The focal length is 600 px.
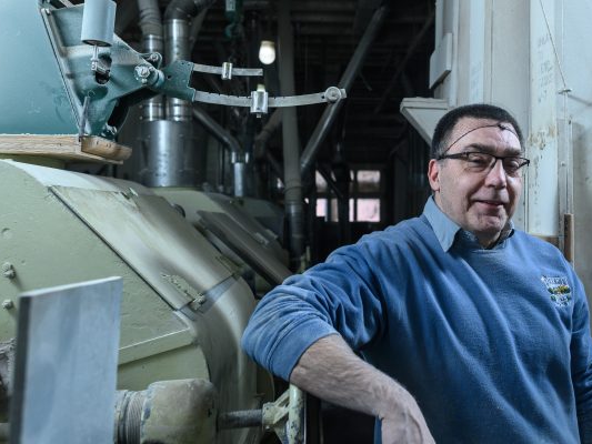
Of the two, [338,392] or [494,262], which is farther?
[494,262]

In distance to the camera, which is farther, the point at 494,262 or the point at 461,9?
the point at 461,9

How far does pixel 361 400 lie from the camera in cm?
103

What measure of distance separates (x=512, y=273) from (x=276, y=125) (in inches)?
202

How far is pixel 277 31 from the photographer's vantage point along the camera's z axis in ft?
20.0

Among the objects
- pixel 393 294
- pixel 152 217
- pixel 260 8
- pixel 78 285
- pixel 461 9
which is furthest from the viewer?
pixel 260 8

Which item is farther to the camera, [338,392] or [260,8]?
[260,8]

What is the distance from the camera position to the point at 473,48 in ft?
9.19

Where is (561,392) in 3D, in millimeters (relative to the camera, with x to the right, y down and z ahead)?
(621, 399, 1407)

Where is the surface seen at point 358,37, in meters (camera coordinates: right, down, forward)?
(0.64, -1.89, 6.16)

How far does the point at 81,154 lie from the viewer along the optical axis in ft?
6.58

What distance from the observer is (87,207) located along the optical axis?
1731 mm

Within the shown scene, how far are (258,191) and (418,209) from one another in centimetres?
192

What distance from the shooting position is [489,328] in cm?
132

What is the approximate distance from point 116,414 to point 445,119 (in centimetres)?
106

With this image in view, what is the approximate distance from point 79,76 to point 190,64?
16.8 inches

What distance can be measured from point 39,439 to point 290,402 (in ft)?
1.89

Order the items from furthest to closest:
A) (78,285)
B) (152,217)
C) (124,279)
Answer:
(152,217), (124,279), (78,285)

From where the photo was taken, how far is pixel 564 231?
7.04 feet

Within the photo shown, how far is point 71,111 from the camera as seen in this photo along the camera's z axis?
6.54ft

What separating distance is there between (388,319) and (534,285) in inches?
15.4

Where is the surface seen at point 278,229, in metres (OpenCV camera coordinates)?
(-0.16, 0.07, 5.55)

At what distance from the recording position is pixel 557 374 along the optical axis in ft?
4.57
